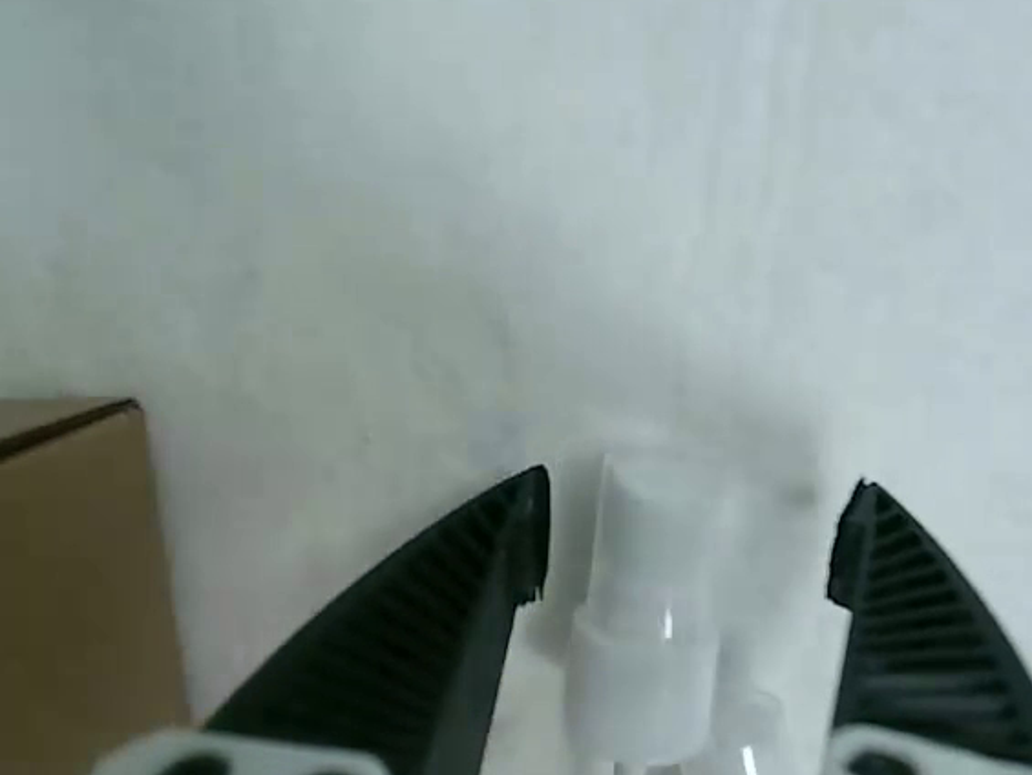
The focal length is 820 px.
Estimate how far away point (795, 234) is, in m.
0.133
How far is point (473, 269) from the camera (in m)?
0.133
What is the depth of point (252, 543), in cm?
14.0
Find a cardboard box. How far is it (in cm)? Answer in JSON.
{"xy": [92, 668], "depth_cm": 11.2}
